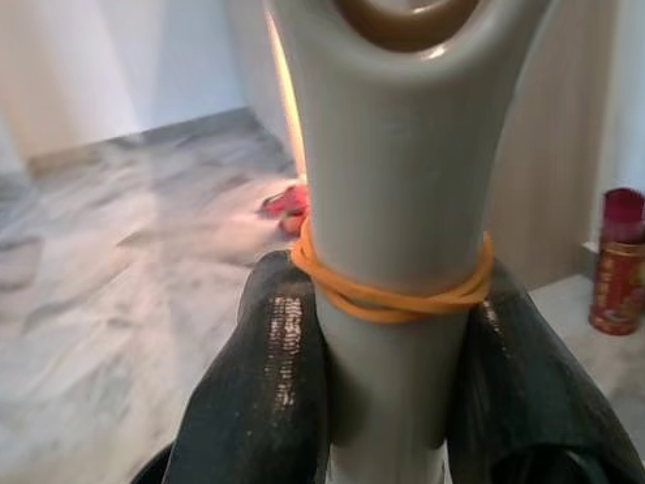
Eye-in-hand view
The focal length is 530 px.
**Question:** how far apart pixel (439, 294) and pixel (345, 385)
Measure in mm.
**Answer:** About 20 mm

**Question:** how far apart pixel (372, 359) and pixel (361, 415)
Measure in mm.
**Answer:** About 11 mm

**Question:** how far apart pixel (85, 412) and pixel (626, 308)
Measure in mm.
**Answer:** About 1222 mm

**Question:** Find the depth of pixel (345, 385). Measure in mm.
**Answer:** About 73 mm

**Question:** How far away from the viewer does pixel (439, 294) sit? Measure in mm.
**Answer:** About 63 mm

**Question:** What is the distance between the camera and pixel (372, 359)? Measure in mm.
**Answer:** About 68 mm

